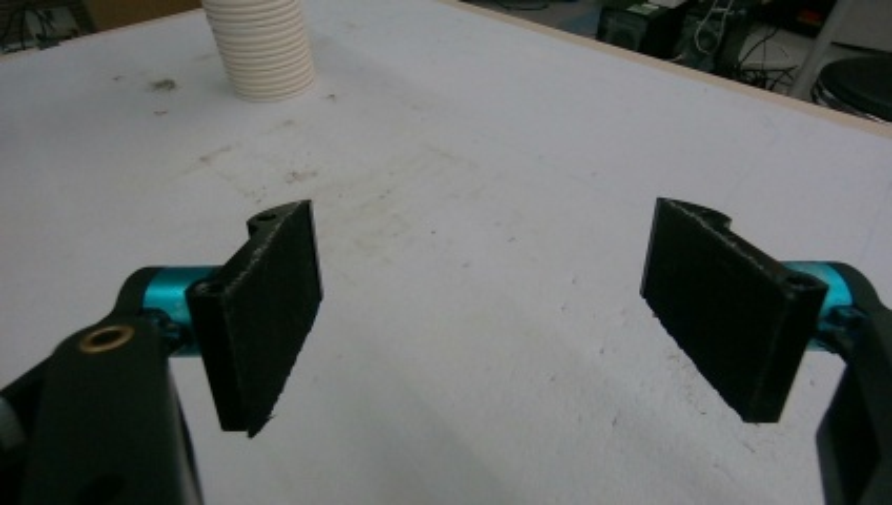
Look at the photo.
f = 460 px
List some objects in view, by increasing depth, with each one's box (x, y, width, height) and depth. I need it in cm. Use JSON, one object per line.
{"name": "white paper cup stack", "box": [202, 0, 111, 101], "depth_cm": 35.6}
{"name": "black stool", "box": [812, 57, 80, 67], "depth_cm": 85.6}

